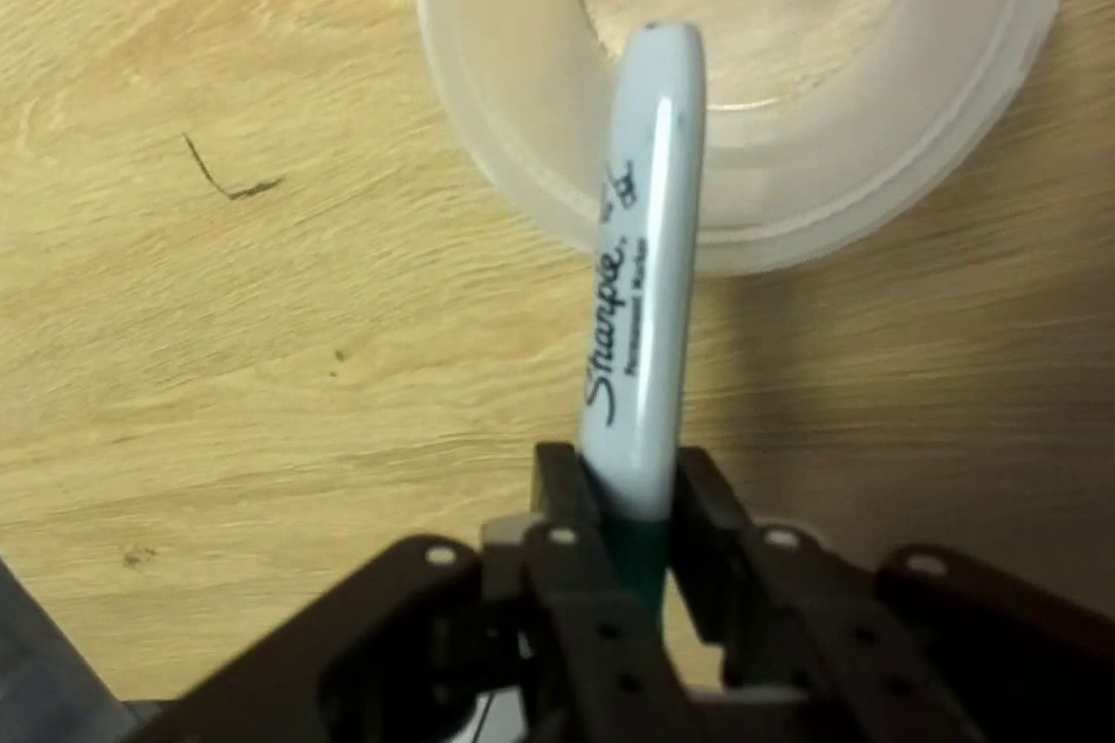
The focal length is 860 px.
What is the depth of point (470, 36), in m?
0.192
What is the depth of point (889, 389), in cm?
27.7
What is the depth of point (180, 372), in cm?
38.5
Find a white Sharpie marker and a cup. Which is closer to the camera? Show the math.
White Sharpie marker: pixel (653, 269), depth ≈ 14.3 cm
Cup: pixel (818, 217), depth ≈ 18.5 cm
Depths: 14.3 < 18.5
Answer: white Sharpie marker
